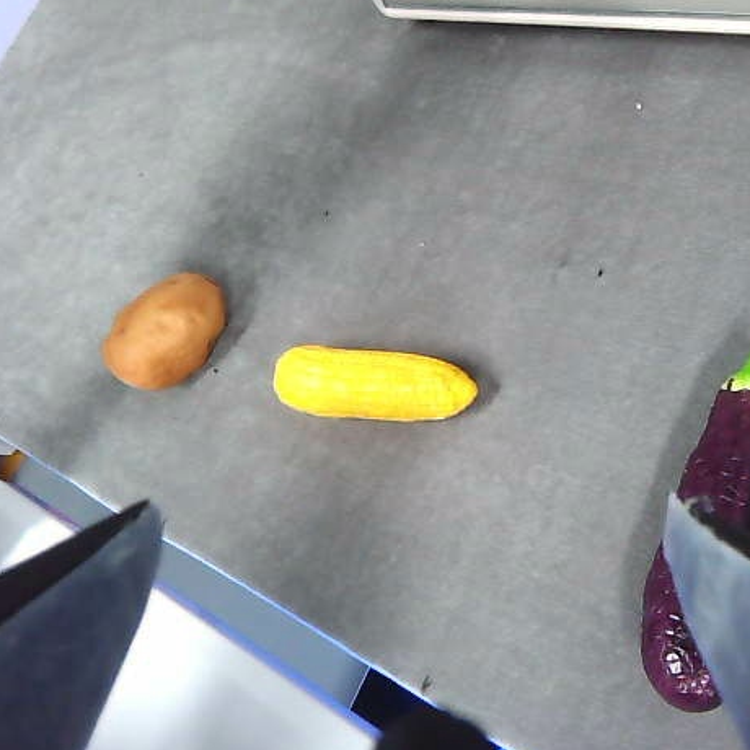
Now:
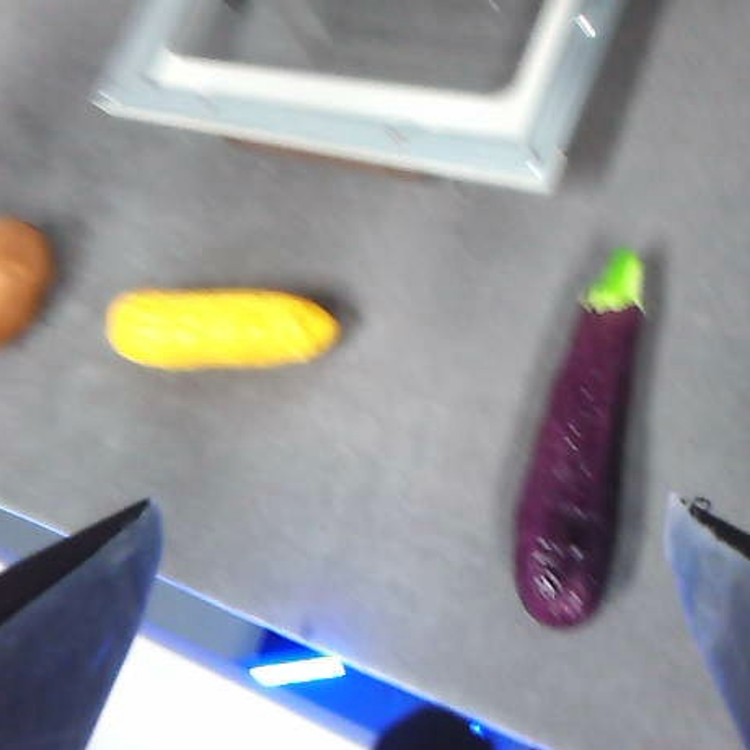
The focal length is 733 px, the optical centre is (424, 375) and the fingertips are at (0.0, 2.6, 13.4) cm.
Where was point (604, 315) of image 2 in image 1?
[743, 398]
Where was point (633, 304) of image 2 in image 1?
out of view
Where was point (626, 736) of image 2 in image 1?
out of view
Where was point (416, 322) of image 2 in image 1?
[552, 392]
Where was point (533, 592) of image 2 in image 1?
[660, 670]
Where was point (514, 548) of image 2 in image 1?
[640, 623]
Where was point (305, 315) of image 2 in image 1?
[449, 377]
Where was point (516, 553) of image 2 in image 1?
[642, 628]
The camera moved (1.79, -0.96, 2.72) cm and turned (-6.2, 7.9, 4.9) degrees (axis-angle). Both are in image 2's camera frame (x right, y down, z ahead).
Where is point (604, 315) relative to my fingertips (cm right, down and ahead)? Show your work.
Match in image 1: (743, 398)
Lens distortion: small
Corrected for the turn = (743, 398) rotated by (6.2, -7.9, -4.9) degrees = (627, 297)
Parallax in x = 627 − 604 = 23 px
Pixels from centre = 627 − 424 = 203 px
Depth = (focal length × move right − pixels from centre × move ahead) ÷ parallax = (733 × 1.79 − 203 × 2.72) ÷ 23 = (1312.07 − 552.16) ÷ 23 = 759.91 ÷ 23 = 33.0 cm
Right of the camera = (x − centre x) × depth ÷ focal length = (604 − 424) × 33.0 ÷ 733 = 8.1 cm
Down from the camera = (y − centre y) × depth ÷ focal length = (315 − 375) × 33.0 ÷ 733 = -2.7 cm
From the fingertips = (right, down, depth) − fingertips = (8.1, -2.7, 33.0) − (0.0, 2.6, 13.4) = (8.1, -5.3, 19.6) cm
Between the fingers? no
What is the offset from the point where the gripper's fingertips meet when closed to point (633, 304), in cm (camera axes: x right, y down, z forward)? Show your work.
Match in image 1: out of view, so can't triangulate
Depth by eye ≈ 33.3 cm
Right of the camera = (x − centre x) × depth ÷ focal length = (633 − 424) × 33.3 ÷ 733 = 9.5 cm
Down from the camera = (y − centre y) × depth ÷ focal length = (304 − 375) × 33.3 ÷ 733 = -3.2 cm
From the fingertips = (right, down, depth) − fingertips = (9.5, -3.2, 33.3) − (0.0, 2.6, 13.4) = (9.5, -5.8, 19.9) cm
Between the fingers? no
